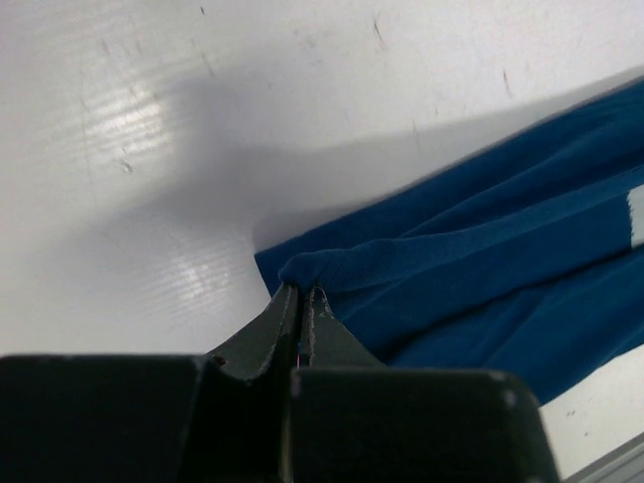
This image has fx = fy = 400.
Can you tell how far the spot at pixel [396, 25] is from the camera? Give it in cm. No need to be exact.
20

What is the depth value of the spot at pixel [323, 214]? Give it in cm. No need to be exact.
22

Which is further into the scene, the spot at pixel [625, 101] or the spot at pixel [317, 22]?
spot at pixel [625, 101]

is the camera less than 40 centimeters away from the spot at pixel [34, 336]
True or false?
true

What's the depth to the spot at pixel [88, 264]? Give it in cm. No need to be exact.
20

